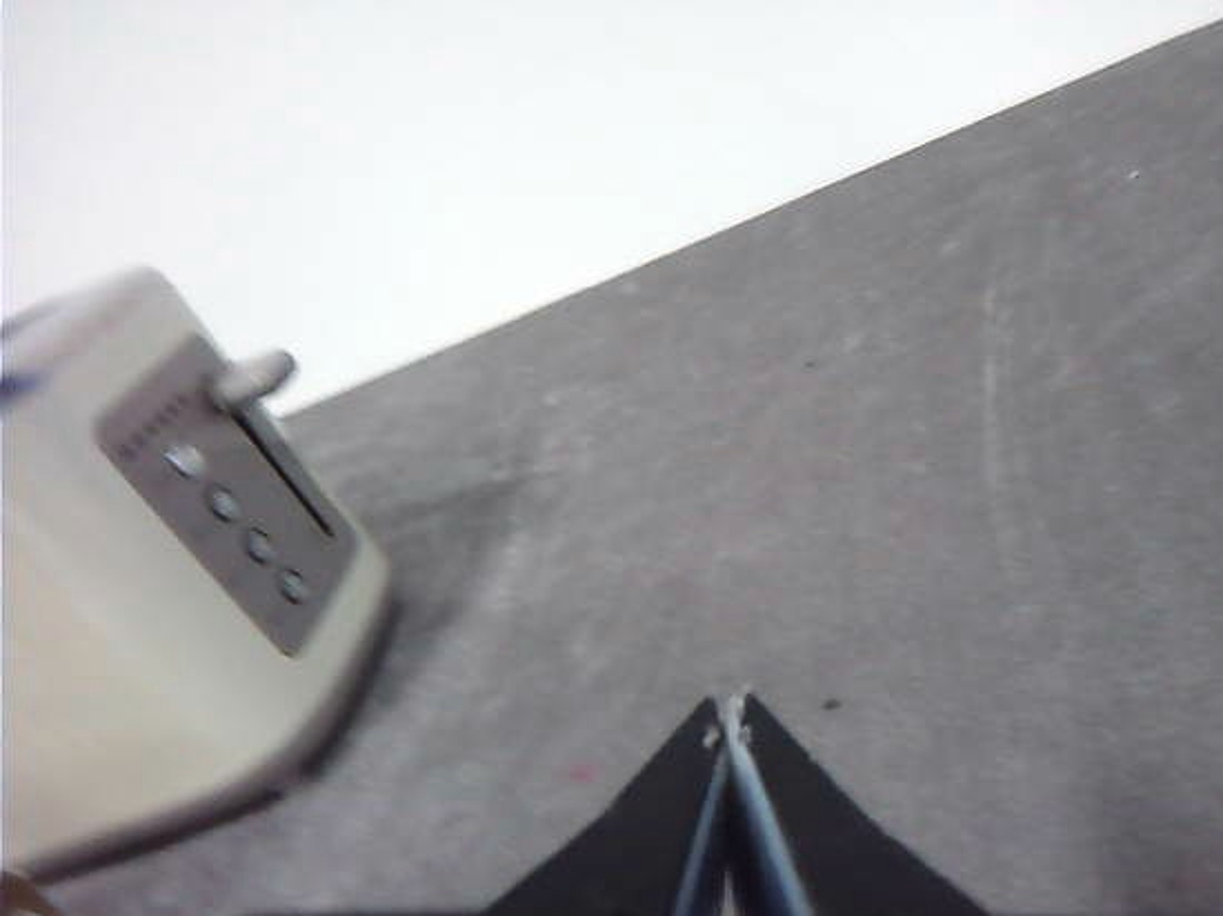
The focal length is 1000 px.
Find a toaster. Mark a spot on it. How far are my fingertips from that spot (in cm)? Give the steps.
Where the fingertips would meet: pixel (737, 771), depth ≈ 12.3 cm
Toaster: pixel (136, 601), depth ≈ 34.0 cm
Ahead = object depth - fingertip depth = 34.0 - 12.3 = 21.7 cm
Right of the fingertips ≈ -20.1 cm
Down from the fingertips ≈ -0.6 cm
Distance = √(ahead² + right² + down²) = √(21.7² + (-20.1)² + (-0.6)²) = 29.6 cm
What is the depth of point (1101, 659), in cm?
28.0
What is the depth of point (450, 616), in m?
0.454
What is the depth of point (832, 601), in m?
0.350
